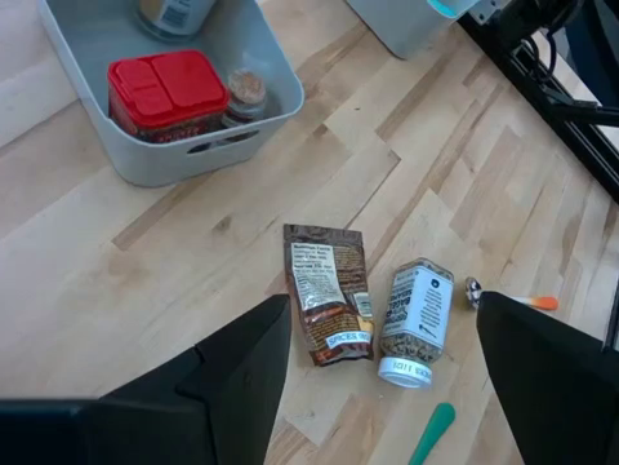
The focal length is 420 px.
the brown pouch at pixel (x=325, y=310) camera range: 33.8 cm
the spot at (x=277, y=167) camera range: 38.8 cm
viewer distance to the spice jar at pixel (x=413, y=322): 34.3 cm
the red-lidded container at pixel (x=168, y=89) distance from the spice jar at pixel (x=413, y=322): 25.1 cm
